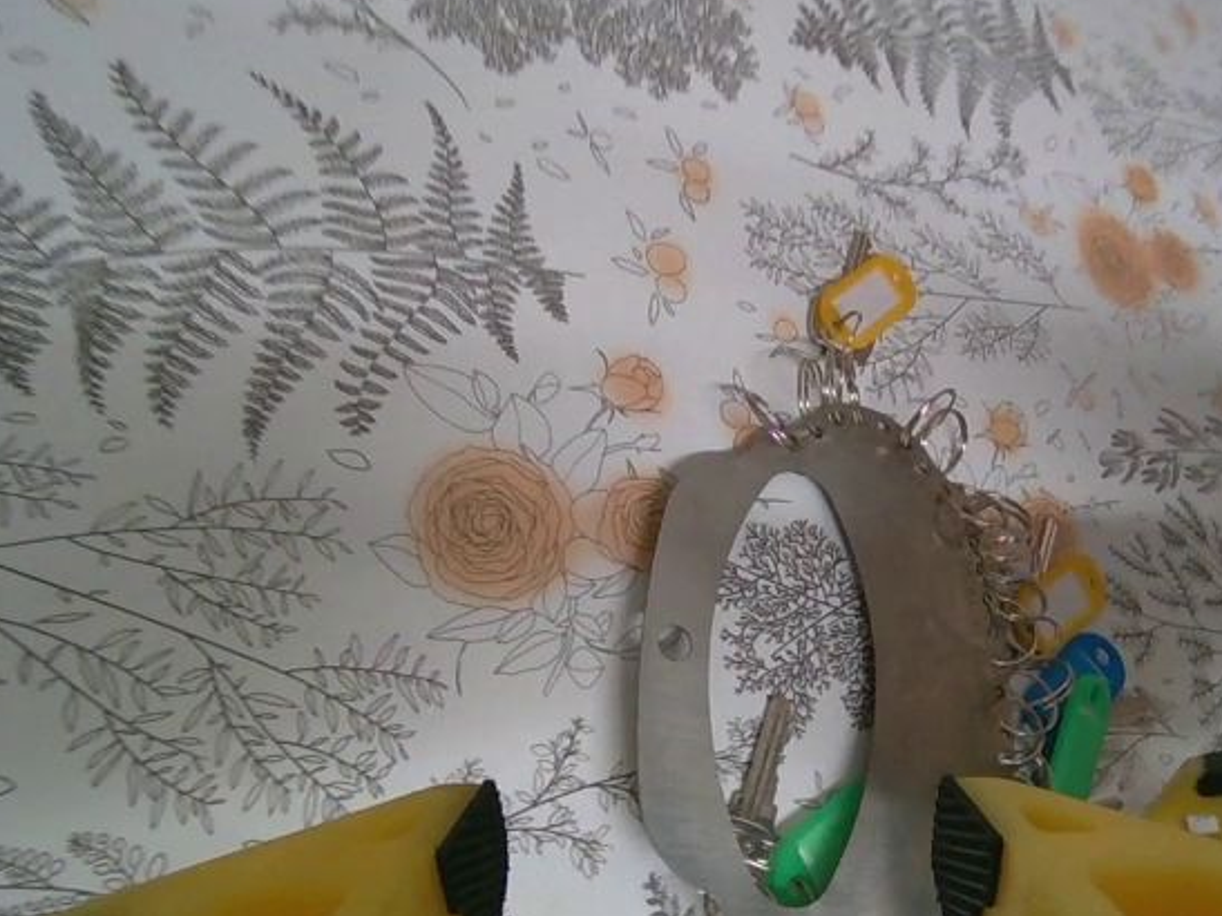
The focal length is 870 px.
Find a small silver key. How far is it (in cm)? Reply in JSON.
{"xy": [753, 803], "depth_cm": 22.1}
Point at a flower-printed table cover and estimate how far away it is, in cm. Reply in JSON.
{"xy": [387, 264], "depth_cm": 22.0}
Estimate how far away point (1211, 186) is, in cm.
42.1
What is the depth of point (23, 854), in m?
0.16
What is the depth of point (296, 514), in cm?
19.3
